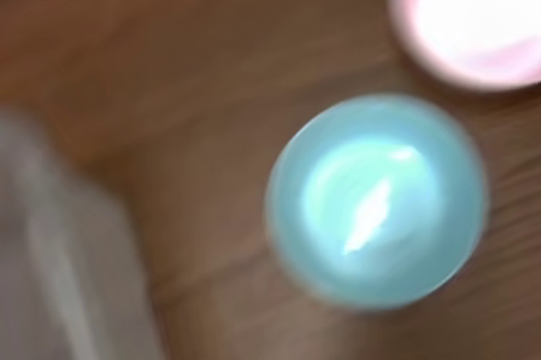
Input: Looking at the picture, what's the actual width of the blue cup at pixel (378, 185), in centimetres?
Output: 13.6
